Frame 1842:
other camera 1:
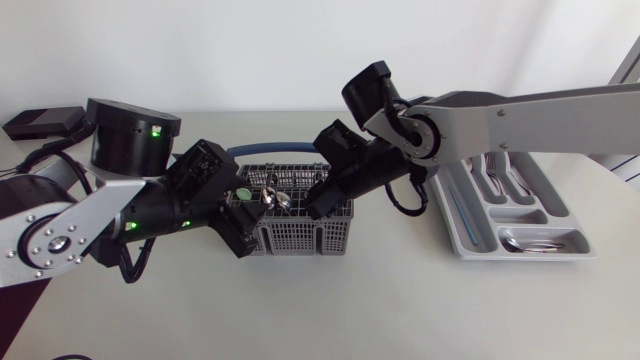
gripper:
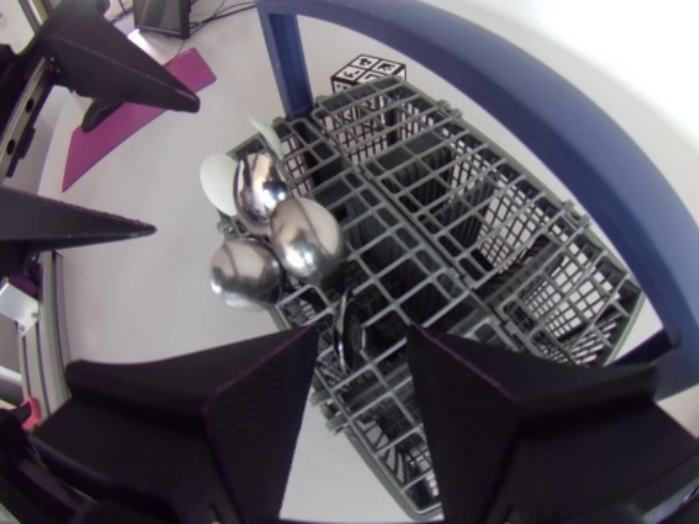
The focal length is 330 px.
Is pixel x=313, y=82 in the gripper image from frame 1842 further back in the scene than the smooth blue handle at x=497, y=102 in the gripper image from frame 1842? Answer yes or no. Yes.
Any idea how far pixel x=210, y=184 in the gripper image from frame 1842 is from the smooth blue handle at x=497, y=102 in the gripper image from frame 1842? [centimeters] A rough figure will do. A string stretched from pixel x=210, y=184 in the gripper image from frame 1842 to the smooth blue handle at x=497, y=102 in the gripper image from frame 1842 would measure 14 centimeters.
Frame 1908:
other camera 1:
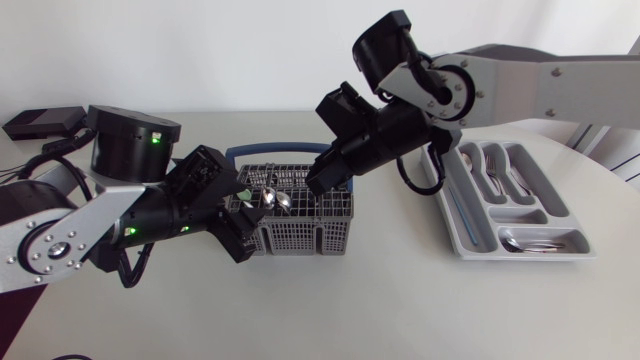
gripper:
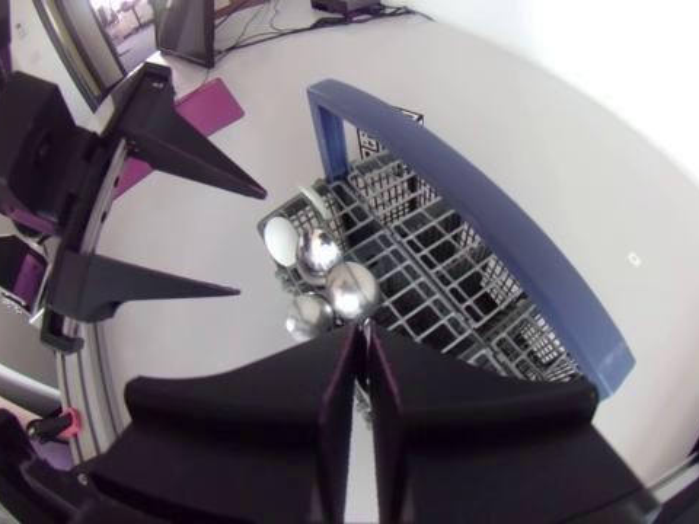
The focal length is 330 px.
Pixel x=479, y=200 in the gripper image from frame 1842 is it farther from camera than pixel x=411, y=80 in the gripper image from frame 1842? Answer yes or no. No.
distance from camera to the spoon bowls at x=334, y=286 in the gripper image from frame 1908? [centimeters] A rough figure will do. The depth of the spoon bowls at x=334, y=286 in the gripper image from frame 1908 is 18 centimeters.
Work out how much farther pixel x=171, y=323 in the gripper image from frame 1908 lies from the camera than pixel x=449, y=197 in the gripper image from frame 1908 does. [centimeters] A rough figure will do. From the camera, pixel x=171, y=323 in the gripper image from frame 1908 is more distant than pixel x=449, y=197 in the gripper image from frame 1908 by 24 centimeters.
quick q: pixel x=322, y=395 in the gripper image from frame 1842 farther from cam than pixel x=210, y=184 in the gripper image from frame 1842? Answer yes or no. No.
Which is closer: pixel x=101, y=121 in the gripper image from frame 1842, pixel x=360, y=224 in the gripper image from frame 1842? Depth-wise, of pixel x=101, y=121 in the gripper image from frame 1842 and pixel x=360, y=224 in the gripper image from frame 1842, the nearer is pixel x=360, y=224 in the gripper image from frame 1842.
